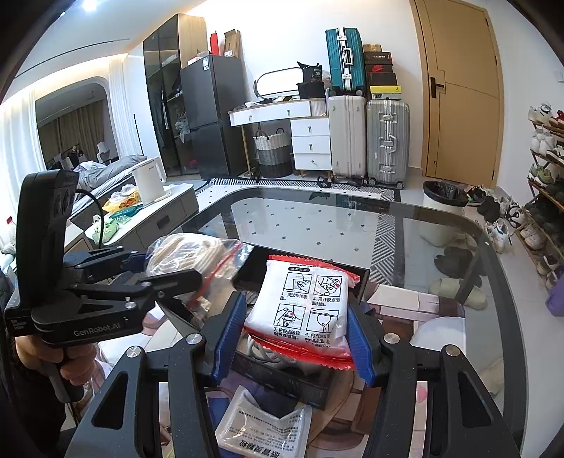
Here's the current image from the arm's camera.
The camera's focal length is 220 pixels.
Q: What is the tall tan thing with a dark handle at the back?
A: It is a closed door.
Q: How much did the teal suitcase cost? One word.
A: Unknown
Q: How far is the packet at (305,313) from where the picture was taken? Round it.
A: Around 0.1 m.
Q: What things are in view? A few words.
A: Packets, black box, glass table, suitcases, fridge, door, shoes
